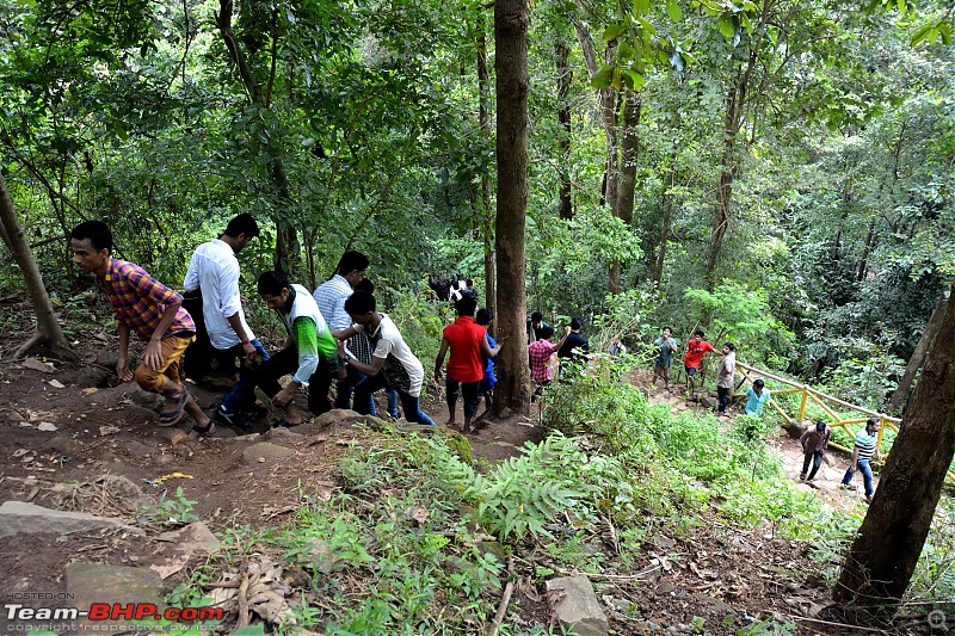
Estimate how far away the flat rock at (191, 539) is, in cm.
286.3
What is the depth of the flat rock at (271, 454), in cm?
401.6
